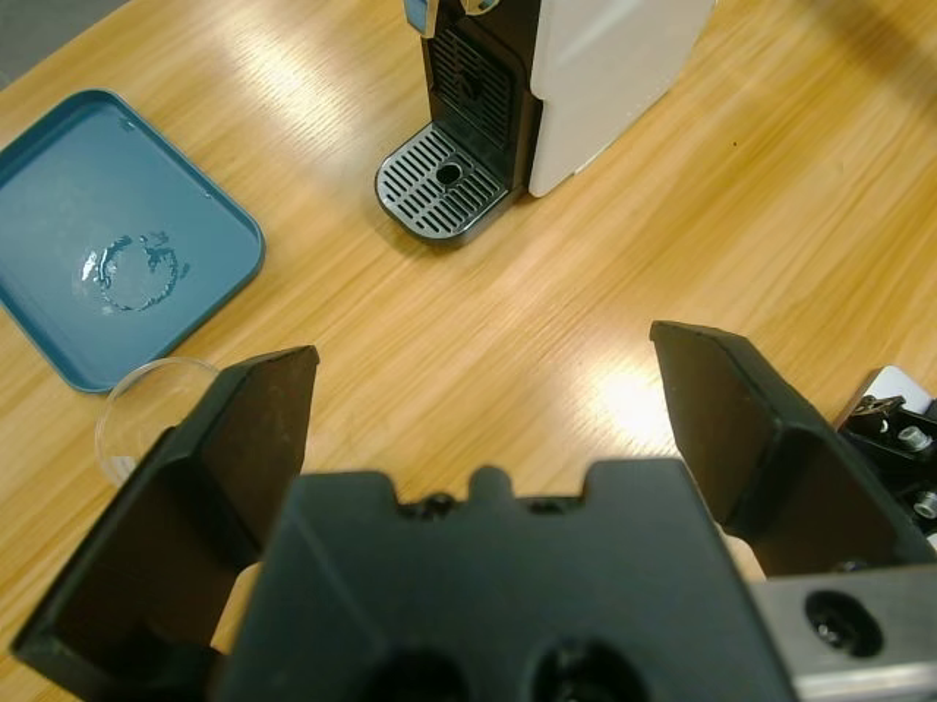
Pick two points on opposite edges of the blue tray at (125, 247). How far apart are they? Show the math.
Actual size ~ 17.2 cm
Edge pixels: (12, 315), (188, 160)
Size in the image = sqrt((188 - 12)**2 + (315 - 160)**2) = 235 px
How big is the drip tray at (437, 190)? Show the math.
Actual size ~ 8.3 cm
Edge pixels: (398, 151), (475, 228)
Size in the image = sqrt((475 - 398)**2 + (228 - 151)**2) = 109 px
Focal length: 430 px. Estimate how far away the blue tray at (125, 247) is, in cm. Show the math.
Depth = focal length * actual size / size in the image = 430 * 17.2 / 235 = 31.5 cm
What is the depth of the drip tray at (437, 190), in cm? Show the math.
Depth = focal length * actual size / size in the image = 430 * 8.3 / 109 = 32.7 cm
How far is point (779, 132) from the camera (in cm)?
36.7
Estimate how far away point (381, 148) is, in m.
0.354
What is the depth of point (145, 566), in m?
0.065
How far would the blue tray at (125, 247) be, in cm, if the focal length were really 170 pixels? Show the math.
Depth = focal length * actual size / size in the image = 170 * 17.2 / 235 = 12.4 cm
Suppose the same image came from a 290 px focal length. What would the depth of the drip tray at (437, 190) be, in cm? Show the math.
Depth = focal length * actual size / size in the image = 290 * 8.3 / 109 = 22.1 cm
